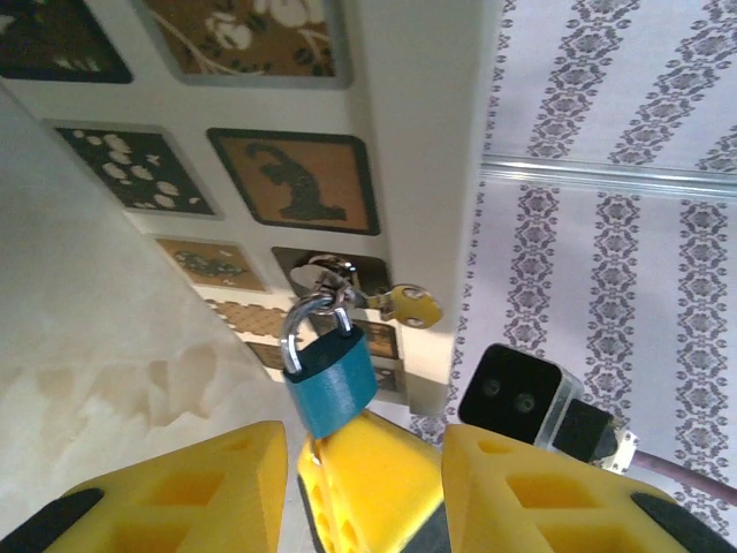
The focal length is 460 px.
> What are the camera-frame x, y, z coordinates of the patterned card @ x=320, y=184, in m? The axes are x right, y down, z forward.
(-0.007, -0.018, 0.085)
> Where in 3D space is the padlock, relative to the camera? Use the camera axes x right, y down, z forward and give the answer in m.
(-0.008, 0.027, 0.122)
